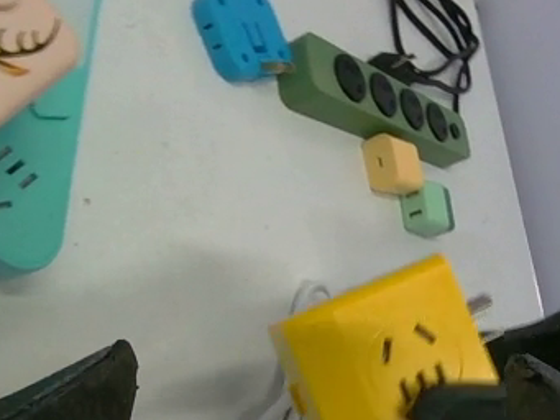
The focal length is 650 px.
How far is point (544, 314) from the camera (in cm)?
86.1
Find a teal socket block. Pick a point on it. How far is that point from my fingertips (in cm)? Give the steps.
Where the fingertips would meet: at (318, 366), depth ≈ 14.9 cm
Teal socket block: at (429, 219), depth ≈ 53.0 cm
Forward = object depth - fingertip depth = 53.0 - 14.9 = 38.1 cm
Right of the fingertips ≈ 7.6 cm
Down from the fingertips ≈ -7.6 cm
Distance = √(forward² + right² + down²) = √(38.1² + 7.6² + (-7.6)²) = 39.6 cm
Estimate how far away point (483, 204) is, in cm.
70.3
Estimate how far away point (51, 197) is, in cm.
24.4
